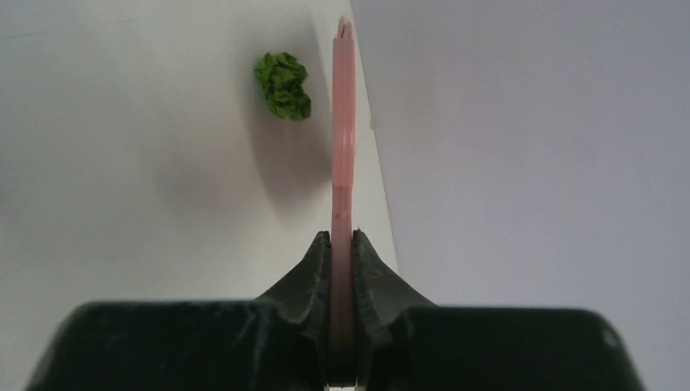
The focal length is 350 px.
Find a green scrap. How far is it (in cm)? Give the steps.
Position in the image: (284, 85)
Endpoints: (278, 53), (286, 118)
Apparent size = √((286 − 278)² + (118 − 53)²) = 65 px
True size ≈ 3.8 cm
Distance from the camera = focal length × true size ÷ apparent size = 350 × 3.8 ÷ 65 = 20.5 cm
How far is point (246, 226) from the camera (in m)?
0.226
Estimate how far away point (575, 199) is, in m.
0.276
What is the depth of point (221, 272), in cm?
21.7
